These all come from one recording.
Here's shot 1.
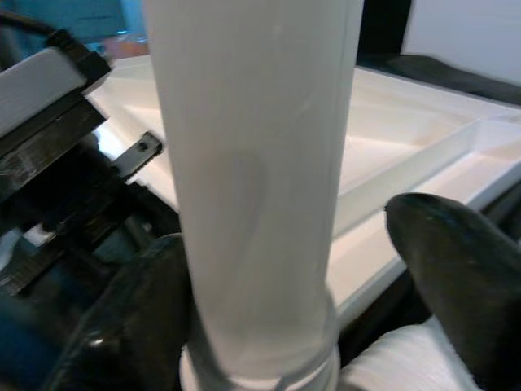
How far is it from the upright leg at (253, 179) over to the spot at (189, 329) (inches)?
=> about 1.6 inches
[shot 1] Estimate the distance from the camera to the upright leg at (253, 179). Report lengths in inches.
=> about 2.3 inches
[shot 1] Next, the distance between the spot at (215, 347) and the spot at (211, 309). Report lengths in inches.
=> about 0.4 inches
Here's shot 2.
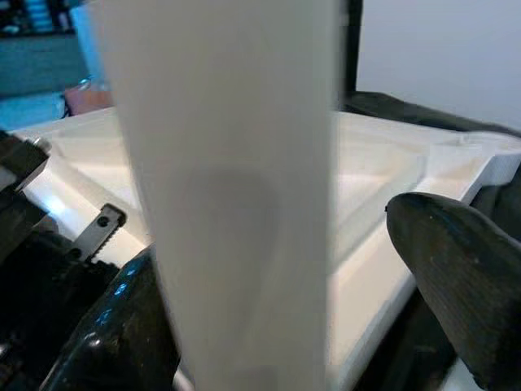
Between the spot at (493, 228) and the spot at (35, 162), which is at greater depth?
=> the spot at (35, 162)
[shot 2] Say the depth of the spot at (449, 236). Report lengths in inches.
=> about 2.8 inches
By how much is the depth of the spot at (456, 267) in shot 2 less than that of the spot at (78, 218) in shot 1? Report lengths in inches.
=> 2.5 inches
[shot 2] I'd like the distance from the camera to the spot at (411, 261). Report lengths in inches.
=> about 3.2 inches
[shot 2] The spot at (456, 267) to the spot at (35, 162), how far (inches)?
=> about 4.7 inches
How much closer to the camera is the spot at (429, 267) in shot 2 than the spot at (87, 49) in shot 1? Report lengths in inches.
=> 1.3 inches
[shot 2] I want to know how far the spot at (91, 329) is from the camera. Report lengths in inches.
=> about 2.4 inches
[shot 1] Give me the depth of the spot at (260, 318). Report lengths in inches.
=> about 2.9 inches
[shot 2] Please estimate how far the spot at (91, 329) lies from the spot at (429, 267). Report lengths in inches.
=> about 2.8 inches
